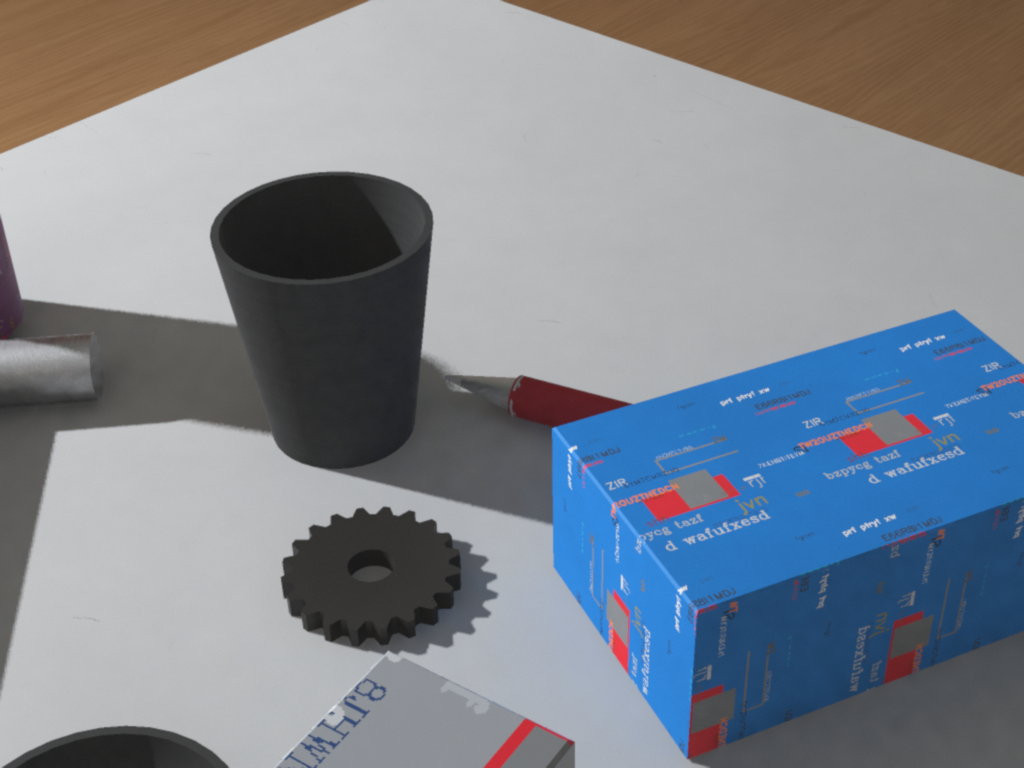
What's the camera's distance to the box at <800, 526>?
45.6 centimeters
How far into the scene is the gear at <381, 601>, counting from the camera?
51.2 centimeters
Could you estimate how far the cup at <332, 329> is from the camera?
53.3 centimeters
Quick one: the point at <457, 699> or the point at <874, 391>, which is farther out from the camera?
the point at <874, 391>
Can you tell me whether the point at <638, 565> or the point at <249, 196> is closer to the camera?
the point at <638, 565>
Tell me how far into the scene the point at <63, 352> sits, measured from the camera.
60.3 centimeters
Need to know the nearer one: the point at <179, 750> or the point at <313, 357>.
the point at <179, 750>
